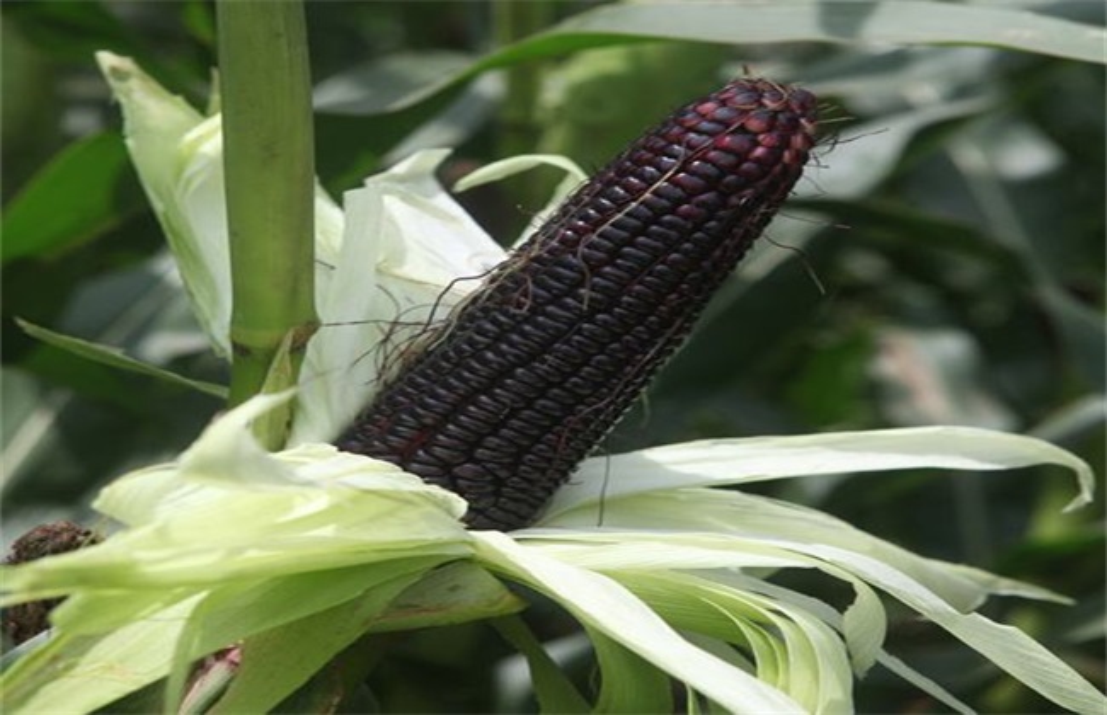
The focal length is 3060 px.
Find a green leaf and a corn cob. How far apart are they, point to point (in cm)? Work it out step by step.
Green leaf: at (811, 458), depth ≈ 87.7 cm
Corn cob: at (588, 305), depth ≈ 83.2 cm
Difference across the image ≈ 7.8 cm
Depth difference = 87.7 − 83.2 = 4.5 cm
Distance = √(difference across the image² + depth difference²) = √(7.8² + 4.5²) = 9.0 cm
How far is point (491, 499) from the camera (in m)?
0.848
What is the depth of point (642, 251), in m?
0.826
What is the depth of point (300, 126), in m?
0.801
